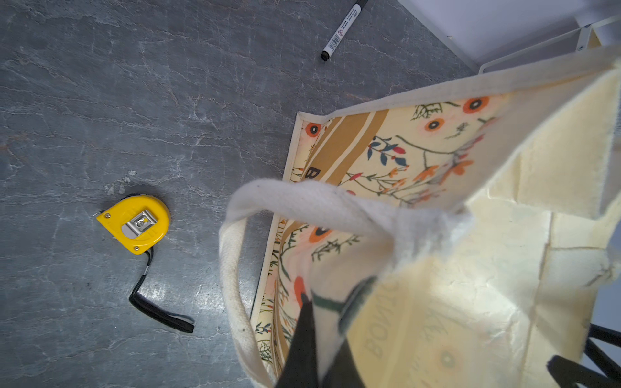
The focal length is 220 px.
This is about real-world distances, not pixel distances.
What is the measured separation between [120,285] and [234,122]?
0.235m

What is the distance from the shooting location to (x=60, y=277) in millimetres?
241

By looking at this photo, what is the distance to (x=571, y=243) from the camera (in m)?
0.191

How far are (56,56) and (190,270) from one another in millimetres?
261

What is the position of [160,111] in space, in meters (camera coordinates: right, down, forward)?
(-0.188, -0.092, 0.266)

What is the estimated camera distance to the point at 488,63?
489 mm

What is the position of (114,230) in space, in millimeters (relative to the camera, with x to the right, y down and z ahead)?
(-220, 40, 239)

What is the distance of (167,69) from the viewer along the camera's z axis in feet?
0.873

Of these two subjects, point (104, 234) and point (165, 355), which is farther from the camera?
point (165, 355)

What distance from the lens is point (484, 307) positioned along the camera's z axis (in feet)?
0.772

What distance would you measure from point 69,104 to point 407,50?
50.3cm

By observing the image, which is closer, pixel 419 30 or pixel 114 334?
pixel 114 334

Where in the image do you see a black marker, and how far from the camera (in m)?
(341, 30), 0.341 m

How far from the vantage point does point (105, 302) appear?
0.258 metres

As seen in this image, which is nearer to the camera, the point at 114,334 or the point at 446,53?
the point at 114,334

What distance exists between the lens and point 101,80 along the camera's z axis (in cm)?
24.3

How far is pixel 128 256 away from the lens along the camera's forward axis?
264mm

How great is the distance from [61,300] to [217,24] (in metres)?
0.356
